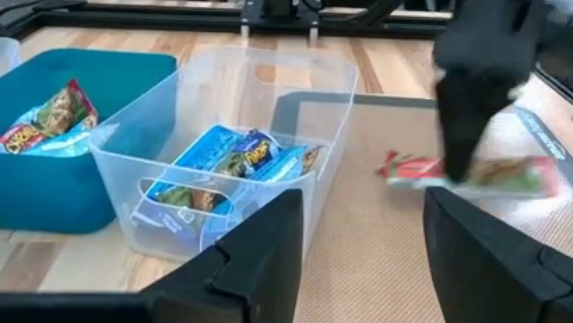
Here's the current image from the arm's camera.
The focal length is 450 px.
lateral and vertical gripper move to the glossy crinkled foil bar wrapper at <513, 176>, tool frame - 14.0 cm right, 10.4 cm down.
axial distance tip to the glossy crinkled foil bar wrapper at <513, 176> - 23.5 cm.
